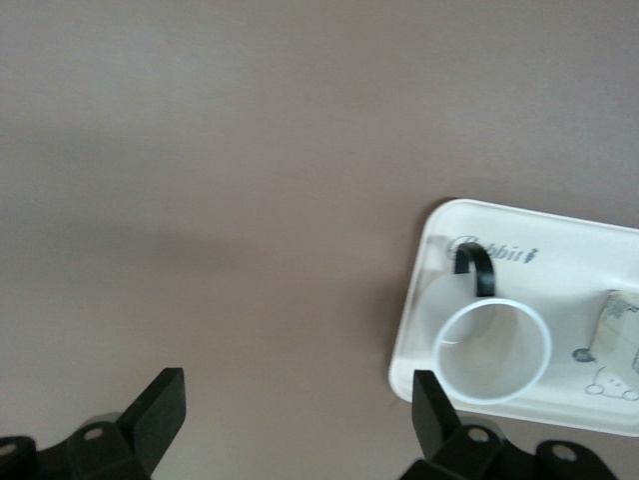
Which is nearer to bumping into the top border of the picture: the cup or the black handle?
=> the black handle
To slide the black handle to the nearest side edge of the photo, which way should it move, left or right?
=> right
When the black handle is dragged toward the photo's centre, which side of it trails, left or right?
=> right
